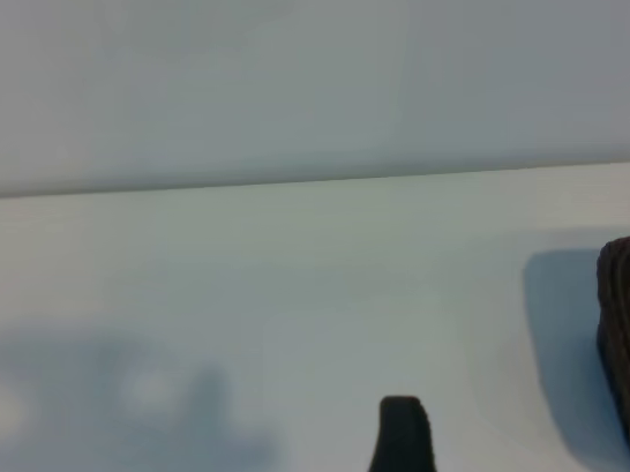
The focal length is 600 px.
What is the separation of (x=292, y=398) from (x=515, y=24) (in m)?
0.39

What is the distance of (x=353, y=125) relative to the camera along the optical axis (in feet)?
2.10

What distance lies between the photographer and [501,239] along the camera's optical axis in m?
0.58

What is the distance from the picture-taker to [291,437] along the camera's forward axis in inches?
18.69

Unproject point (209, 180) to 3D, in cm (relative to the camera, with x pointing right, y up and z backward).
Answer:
(-12.3, 6.4, -69.5)

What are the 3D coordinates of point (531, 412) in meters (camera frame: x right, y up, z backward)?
(0.178, -0.145, -0.491)

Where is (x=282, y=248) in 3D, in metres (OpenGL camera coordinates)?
(-0.031, -0.012, -0.570)

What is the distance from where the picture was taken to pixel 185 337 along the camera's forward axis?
0.51 metres

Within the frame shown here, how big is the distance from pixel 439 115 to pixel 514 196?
0.383 feet

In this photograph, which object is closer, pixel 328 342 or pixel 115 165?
pixel 328 342

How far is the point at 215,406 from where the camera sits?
1.591ft

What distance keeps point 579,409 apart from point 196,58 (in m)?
0.46

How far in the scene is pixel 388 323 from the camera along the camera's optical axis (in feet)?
1.73

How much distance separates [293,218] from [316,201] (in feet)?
0.10

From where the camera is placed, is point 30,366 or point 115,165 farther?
point 115,165

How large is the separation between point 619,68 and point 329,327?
396 mm

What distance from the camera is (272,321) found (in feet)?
1.72

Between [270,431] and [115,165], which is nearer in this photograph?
[270,431]

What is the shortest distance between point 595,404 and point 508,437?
0.271ft

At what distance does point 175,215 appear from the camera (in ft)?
1.93

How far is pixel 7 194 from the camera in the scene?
0.69 m
